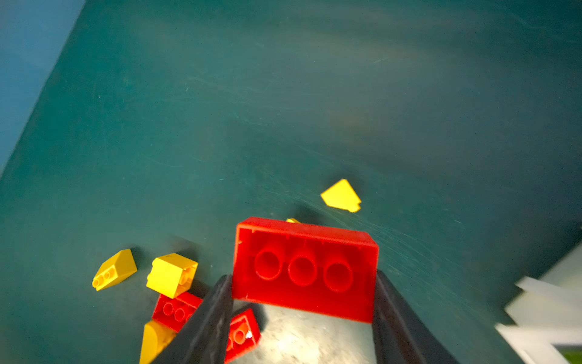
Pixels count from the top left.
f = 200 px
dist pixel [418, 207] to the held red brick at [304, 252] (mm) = 216
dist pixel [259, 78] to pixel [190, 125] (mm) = 127
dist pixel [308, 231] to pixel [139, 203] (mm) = 313
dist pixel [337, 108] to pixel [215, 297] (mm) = 259
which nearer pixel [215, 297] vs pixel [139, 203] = pixel [215, 297]
